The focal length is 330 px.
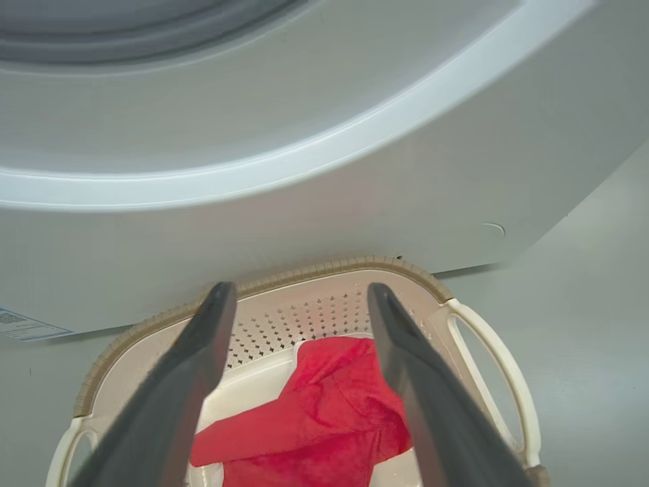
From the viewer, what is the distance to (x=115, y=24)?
0.434 ft

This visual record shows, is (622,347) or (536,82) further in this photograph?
(622,347)

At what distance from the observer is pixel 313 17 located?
0.140 meters

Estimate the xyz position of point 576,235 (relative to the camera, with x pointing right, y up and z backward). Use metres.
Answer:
(0.363, 0.011, -0.486)

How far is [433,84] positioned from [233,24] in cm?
9.0

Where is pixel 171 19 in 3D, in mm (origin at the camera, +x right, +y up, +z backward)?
(-62, 91, -134)

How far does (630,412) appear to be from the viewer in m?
0.383

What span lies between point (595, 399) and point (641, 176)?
0.408m

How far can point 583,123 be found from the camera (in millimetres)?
189

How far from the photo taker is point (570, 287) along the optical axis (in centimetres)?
44.7

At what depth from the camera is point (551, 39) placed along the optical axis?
0.456ft

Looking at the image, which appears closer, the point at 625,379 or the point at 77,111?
the point at 77,111

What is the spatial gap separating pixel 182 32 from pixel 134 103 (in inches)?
1.68

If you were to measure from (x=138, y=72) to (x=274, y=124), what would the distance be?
2.58 inches

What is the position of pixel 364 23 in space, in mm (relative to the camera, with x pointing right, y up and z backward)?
(17, 92, -143)

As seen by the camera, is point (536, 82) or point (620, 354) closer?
point (536, 82)

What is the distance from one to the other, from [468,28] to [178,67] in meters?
0.126

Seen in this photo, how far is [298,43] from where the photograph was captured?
148mm

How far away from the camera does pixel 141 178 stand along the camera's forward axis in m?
0.182

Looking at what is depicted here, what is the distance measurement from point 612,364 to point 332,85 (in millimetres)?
485

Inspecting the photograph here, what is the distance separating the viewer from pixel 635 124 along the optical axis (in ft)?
0.638
